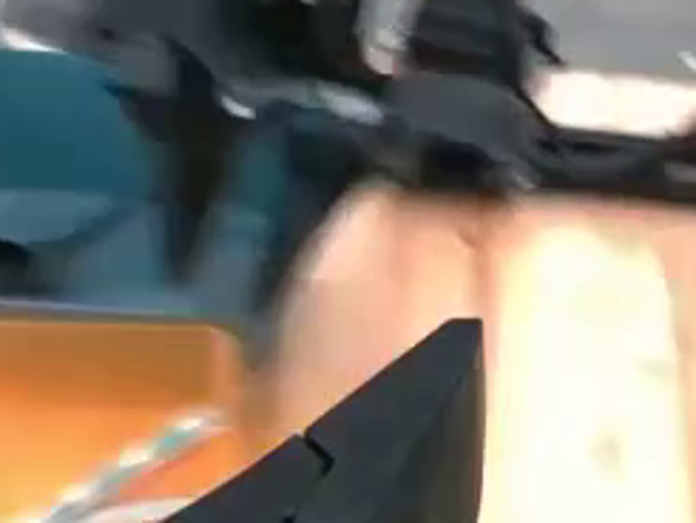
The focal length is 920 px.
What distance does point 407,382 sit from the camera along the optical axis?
8.9cm

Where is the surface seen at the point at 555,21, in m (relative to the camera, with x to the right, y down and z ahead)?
(0.610, -0.709, 2.629)

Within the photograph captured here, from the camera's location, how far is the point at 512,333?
2.064 feet

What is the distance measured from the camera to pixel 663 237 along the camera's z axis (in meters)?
0.70

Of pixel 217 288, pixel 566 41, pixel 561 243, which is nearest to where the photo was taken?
pixel 217 288

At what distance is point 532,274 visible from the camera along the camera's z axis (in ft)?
2.20

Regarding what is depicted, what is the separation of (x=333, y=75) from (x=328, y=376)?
30.0 cm

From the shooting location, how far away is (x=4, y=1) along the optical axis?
8.406 feet

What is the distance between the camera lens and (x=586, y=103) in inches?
32.26

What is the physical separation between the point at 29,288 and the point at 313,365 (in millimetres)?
185

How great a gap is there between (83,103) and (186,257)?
0.34m

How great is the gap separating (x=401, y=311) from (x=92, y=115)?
9.80 inches

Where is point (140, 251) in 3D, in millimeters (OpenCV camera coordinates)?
(-138, -8, 677)

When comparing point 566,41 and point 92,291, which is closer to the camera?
point 92,291

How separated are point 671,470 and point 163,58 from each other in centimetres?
39.8

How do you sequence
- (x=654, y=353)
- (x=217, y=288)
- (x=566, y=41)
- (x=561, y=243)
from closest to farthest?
(x=217, y=288) → (x=654, y=353) → (x=561, y=243) → (x=566, y=41)

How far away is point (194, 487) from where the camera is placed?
54.7cm

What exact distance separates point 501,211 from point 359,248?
119 mm

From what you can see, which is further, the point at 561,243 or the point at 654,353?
the point at 561,243

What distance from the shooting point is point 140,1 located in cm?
31.4

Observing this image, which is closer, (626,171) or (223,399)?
(223,399)

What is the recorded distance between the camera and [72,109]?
2.186ft

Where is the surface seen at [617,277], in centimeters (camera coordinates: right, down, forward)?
(20.2, 1.2, 66.7)
